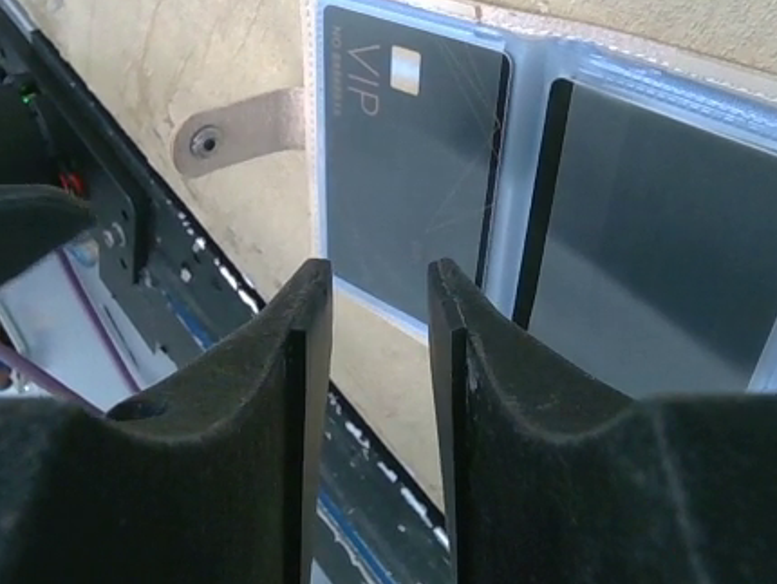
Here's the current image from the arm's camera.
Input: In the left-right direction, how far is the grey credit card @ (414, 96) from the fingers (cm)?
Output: right 0.9 cm
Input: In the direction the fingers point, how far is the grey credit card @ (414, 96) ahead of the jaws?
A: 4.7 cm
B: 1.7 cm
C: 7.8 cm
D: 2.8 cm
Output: A
